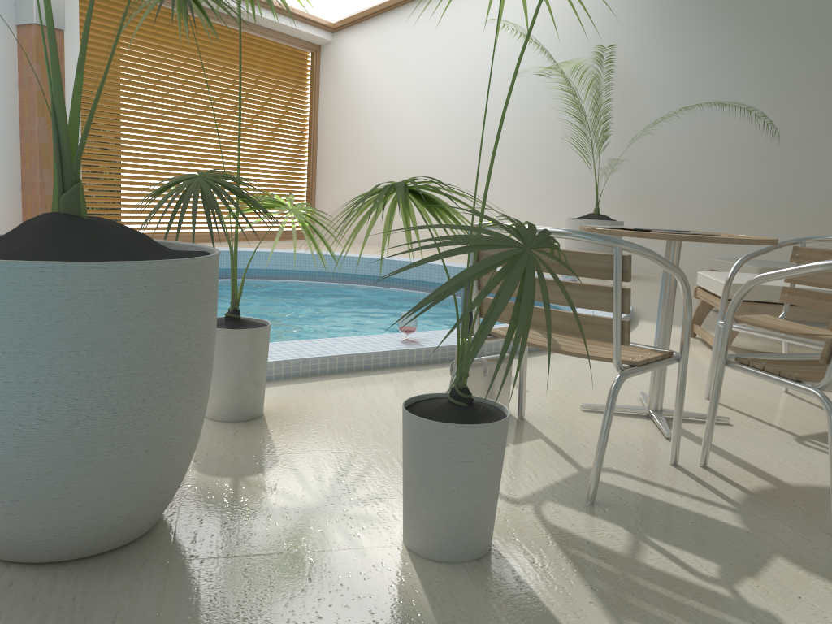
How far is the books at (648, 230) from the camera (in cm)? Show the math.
Endpoints: (605, 228), (691, 232)
Actual size ≈ 31.8 cm
Size in pixels = √((691 - 605)² + (232 - 228)²) = 86 px
Focal length ≈ 720 px
Distance from the camera = focal length · actual size / size in pixels = 720 · 31.8 / 86 = 266.2 cm
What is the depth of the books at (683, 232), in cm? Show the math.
Endpoints: (647, 230), (721, 234)
Actual size ≈ 26.9 cm
Size in pixels = √((721 - 647)² + (234 - 230)²) = 74 px
Distance from the camera = focal length · actual size / size in pixels = 720 · 26.9 / 74 = 261.7 cm
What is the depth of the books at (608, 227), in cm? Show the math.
Endpoints: (585, 228), (639, 228)
Actual size ≈ 20.3 cm
Size in pixels = 639 - 585 = 54 px
Distance from the camera = focal length · actual size / size in pixels = 720 · 20.3 / 54 = 270.7 cm
